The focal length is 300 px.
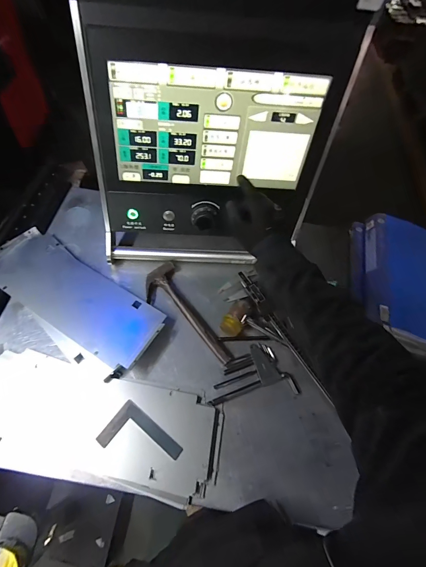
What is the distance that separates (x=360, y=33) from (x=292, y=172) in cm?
22.0

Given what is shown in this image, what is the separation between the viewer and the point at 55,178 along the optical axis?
2.756ft

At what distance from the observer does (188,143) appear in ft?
1.69

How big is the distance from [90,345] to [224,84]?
524 millimetres

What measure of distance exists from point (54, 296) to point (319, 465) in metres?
0.60

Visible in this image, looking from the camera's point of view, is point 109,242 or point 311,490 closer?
point 311,490

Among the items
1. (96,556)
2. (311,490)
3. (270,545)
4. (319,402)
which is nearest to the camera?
(270,545)

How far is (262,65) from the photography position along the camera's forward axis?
1.577 feet

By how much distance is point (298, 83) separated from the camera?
18.39 inches

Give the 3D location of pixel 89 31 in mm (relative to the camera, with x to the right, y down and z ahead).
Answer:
(-177, -361, 396)

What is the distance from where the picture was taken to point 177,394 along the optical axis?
574 millimetres

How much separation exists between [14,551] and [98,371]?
0.33 metres

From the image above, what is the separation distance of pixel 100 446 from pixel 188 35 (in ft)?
2.27

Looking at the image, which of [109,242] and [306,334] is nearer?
[306,334]

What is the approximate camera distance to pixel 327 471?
54.9 cm

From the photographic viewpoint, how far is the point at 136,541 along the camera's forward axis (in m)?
1.21

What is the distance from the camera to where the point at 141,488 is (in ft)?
1.65

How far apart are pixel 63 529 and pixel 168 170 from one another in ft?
4.44

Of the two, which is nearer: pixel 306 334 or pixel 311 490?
pixel 306 334

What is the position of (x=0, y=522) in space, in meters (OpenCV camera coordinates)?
(-0.416, 0.465, 0.589)

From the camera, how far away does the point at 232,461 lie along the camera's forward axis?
1.797 ft

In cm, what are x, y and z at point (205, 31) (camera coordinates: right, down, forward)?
(-1.3, -39.6, 44.7)

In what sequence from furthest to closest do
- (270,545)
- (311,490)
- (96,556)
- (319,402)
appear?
(96,556) > (319,402) > (311,490) > (270,545)
